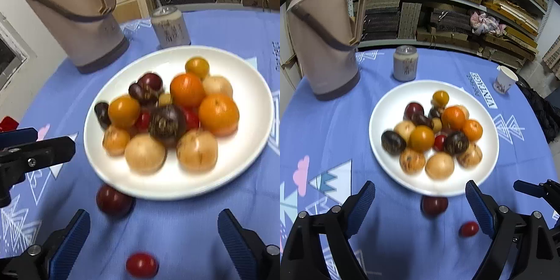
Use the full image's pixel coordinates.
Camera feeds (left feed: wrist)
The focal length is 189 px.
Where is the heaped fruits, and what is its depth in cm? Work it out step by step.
Location: (175, 114)
Opposite edges: (151, 112), (183, 134)
Size in pixels = sqrt((183 - 151)**2 + (134 - 112)**2) = 39 px
Physical size ~ 4.1 cm
Depth = focal length * physical size / size in pixels = 189 * 4.1 / 39 = 19.9 cm
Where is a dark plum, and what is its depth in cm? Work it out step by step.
Location: (114, 201)
Opposite edges: (96, 195), (130, 212)
Size in pixels = sqrt((130 - 96)**2 + (212 - 195)**2) = 38 px
Physical size ~ 4.1 cm
Depth = focal length * physical size / size in pixels = 189 * 4.1 / 38 = 20.4 cm
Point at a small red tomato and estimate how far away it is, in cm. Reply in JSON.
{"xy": [141, 265], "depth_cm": 16.5}
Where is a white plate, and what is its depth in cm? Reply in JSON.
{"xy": [254, 145], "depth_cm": 17.3}
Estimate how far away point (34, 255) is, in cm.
6.6
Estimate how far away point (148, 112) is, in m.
0.236
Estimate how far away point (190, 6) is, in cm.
92.3
